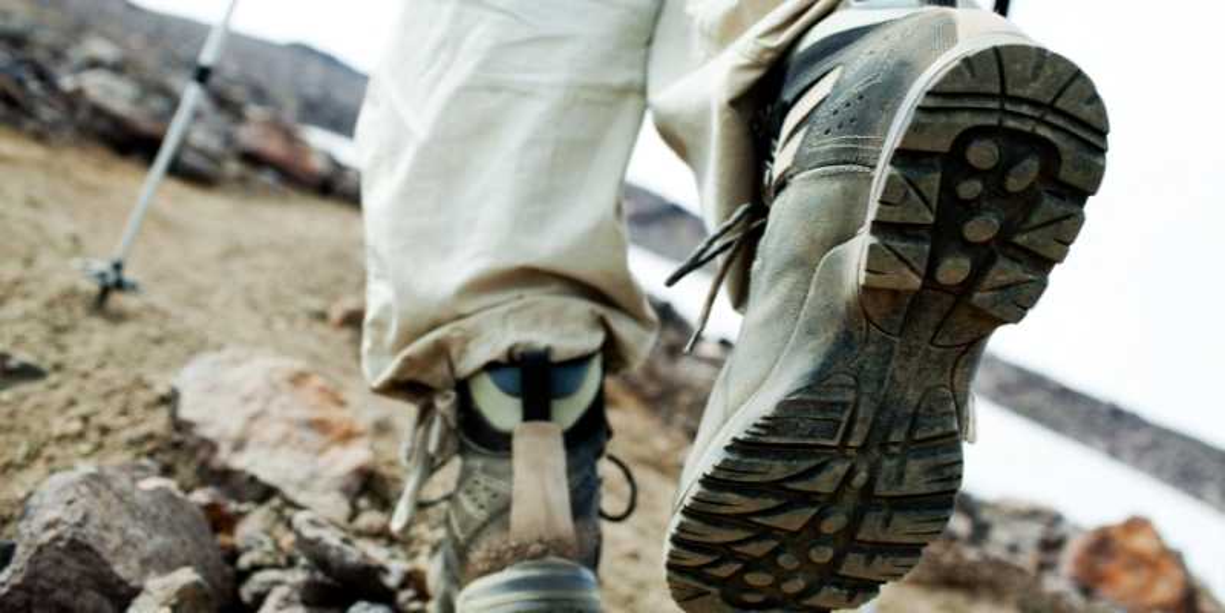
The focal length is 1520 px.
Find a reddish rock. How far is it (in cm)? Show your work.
Location: (276, 426)
Endpoints: (182, 370), (363, 481)
Size in pixels = sqrt((363 - 182)**2 + (481 - 370)**2) = 212 px
True size ~ 21.0 cm
Distance from the camera = focal length * true size / size in pixels = 1520 * 21.0 / 212 = 150.6 cm
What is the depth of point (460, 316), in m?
1.139
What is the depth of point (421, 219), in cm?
116.5
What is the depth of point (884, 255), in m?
0.905
